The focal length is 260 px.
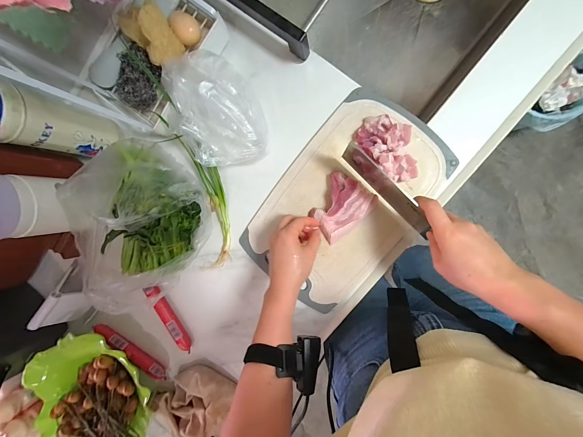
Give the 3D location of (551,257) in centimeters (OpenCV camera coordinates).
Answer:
(110.1, 16.4, 111.2)

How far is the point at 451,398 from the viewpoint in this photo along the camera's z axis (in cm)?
21.0

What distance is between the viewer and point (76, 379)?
0.53 meters

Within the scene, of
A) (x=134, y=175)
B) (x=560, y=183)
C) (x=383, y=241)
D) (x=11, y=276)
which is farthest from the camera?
(x=560, y=183)

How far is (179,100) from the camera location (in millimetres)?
388

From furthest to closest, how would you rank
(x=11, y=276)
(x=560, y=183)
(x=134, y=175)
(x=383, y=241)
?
(x=560, y=183) → (x=11, y=276) → (x=383, y=241) → (x=134, y=175)

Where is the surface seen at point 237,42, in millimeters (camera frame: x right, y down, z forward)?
(-90, -293, 436)

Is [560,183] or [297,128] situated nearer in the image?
[297,128]

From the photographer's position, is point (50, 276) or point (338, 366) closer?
point (338, 366)

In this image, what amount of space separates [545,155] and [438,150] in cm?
106.3

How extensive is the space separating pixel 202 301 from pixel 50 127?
0.35m

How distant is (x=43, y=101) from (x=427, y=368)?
0.56 metres

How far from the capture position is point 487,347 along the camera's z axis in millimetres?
295

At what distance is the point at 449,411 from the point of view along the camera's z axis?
20.3 centimetres

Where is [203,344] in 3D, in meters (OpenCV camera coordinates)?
(-0.167, 0.241, 0.500)

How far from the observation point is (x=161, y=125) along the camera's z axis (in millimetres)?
433

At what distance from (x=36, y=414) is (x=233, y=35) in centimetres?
84.3

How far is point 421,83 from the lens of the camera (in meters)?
0.60

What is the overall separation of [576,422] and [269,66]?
521mm

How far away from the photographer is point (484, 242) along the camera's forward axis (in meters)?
0.29

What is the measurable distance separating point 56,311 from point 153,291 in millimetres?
172

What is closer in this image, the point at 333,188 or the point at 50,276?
the point at 333,188

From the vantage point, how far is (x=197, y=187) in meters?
0.42
